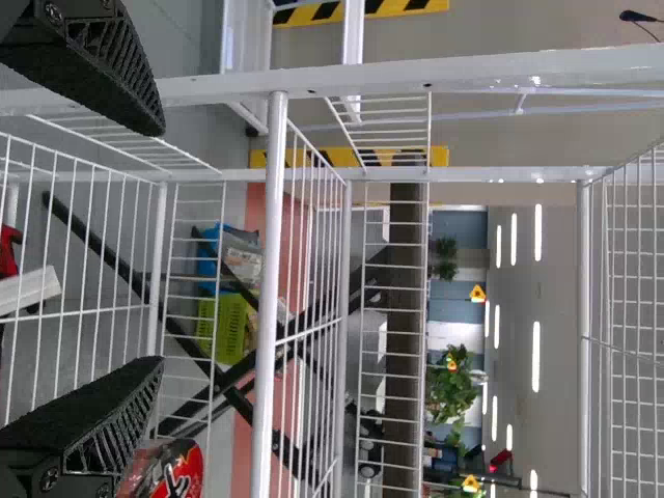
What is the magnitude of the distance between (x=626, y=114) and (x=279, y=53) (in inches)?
51.60

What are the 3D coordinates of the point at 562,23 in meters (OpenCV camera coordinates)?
(0.817, -0.783, 1.423)

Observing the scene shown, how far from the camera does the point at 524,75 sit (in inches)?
9.30

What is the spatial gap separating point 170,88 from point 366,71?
0.142 meters

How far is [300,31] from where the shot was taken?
5.558ft

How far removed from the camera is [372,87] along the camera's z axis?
265mm

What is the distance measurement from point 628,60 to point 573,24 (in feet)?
5.025

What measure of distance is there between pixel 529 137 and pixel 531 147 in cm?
3.8

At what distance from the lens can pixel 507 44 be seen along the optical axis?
146.5 cm

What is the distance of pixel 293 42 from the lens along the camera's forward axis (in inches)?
66.88

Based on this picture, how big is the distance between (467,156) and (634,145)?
0.528m

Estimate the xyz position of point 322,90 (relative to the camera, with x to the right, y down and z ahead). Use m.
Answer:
(-0.006, -0.103, 0.271)

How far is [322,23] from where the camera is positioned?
166.9 centimetres

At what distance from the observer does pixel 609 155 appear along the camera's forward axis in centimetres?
135.0

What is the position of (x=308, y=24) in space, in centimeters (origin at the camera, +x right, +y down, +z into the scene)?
(-9.4, -91.8, 168.4)

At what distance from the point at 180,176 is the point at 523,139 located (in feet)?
4.134

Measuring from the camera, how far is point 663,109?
4.323 feet

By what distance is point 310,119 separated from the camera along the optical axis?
5.399ft
